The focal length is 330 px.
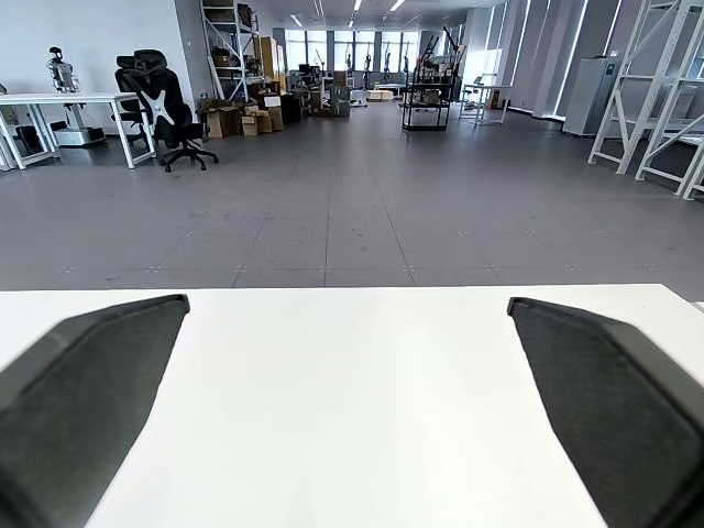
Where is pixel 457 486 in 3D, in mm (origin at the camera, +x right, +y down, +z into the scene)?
(75, 144, 237)

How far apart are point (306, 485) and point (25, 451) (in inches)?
8.86

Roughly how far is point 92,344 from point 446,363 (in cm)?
31.4

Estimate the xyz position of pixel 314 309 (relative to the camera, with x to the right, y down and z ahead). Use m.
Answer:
(-0.045, 0.032, 0.406)

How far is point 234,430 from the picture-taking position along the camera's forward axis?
27.3 centimetres

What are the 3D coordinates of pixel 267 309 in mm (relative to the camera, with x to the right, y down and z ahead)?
(-101, 32, 406)

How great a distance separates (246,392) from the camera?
1.002 ft

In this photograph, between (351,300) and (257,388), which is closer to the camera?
(257,388)

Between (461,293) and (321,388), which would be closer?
(321,388)

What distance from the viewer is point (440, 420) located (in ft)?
0.920

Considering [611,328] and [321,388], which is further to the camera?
[321,388]

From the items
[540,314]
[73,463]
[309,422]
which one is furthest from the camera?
[309,422]

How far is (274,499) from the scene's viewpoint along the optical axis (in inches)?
9.04

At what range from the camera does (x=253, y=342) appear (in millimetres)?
358

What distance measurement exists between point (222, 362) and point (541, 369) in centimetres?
31.2

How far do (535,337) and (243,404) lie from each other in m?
0.267

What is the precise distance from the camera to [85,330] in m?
0.062

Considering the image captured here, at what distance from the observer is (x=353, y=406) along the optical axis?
29.2 cm

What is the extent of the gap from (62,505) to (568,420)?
0.321ft

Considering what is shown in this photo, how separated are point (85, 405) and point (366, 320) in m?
0.335

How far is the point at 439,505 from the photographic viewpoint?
227 millimetres

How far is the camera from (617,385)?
6.0cm

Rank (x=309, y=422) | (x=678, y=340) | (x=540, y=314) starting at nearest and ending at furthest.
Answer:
(x=540, y=314)
(x=309, y=422)
(x=678, y=340)
